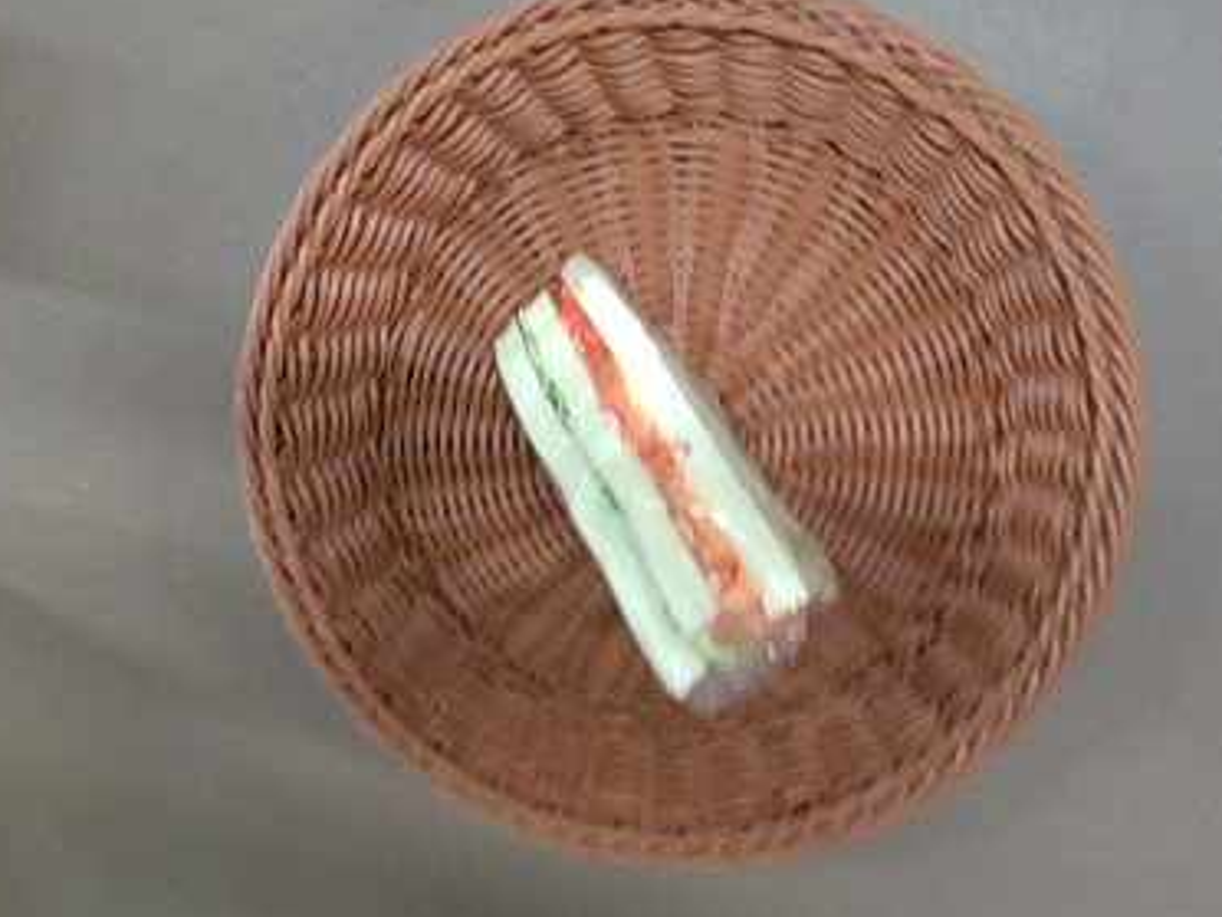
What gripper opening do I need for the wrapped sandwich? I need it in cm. 5.4cm
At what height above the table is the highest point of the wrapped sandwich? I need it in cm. 12.3cm
